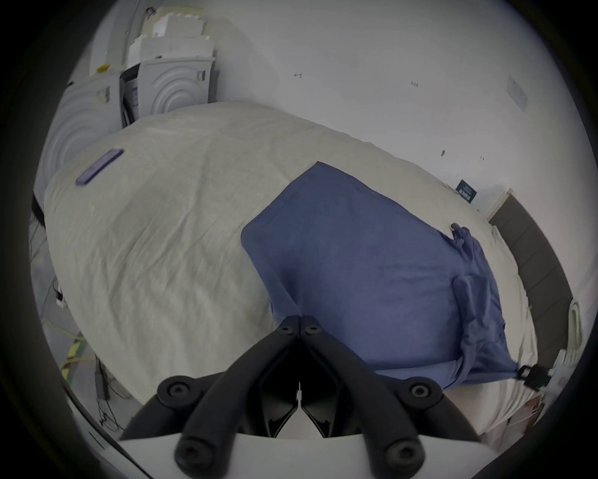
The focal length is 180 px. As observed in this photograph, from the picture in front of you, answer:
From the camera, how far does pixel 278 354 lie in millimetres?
69

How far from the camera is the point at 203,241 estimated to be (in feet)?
0.662

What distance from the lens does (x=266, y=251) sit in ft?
0.702

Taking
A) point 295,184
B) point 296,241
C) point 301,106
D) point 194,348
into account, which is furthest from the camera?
point 301,106

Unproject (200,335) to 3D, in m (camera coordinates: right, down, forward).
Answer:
(-0.095, 0.090, 0.135)

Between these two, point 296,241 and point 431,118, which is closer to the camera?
point 296,241

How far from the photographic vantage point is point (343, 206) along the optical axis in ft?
1.021

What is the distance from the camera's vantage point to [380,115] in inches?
30.50

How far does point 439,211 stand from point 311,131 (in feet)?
1.911

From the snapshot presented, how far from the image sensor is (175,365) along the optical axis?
108mm

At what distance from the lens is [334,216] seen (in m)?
0.289

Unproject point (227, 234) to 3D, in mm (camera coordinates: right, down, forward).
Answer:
(-93, -7, 218)

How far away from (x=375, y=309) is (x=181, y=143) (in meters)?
0.552

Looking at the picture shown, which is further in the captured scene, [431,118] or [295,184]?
[431,118]

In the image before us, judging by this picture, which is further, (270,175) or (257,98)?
(257,98)

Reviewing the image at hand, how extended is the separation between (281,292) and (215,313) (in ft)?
0.237

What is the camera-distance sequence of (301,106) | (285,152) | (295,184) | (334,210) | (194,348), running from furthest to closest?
(301,106), (285,152), (295,184), (334,210), (194,348)

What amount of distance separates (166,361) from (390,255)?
331 mm

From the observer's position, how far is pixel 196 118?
0.499 m

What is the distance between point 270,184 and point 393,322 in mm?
300

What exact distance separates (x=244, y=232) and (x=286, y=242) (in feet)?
0.188

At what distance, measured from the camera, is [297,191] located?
310 mm

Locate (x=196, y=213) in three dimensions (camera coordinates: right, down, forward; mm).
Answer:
(-149, -39, 226)
